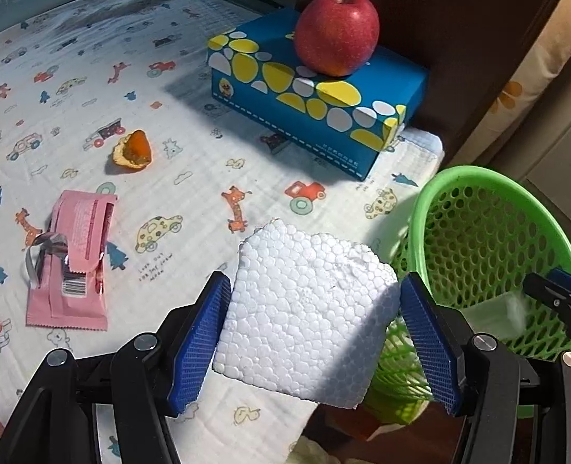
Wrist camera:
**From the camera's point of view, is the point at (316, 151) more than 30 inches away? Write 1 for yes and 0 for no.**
0

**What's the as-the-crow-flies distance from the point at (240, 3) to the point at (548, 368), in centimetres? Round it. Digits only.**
73

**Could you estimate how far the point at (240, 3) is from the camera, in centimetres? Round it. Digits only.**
55

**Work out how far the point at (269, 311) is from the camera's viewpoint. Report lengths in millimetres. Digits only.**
109

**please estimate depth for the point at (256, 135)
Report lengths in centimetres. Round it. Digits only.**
35

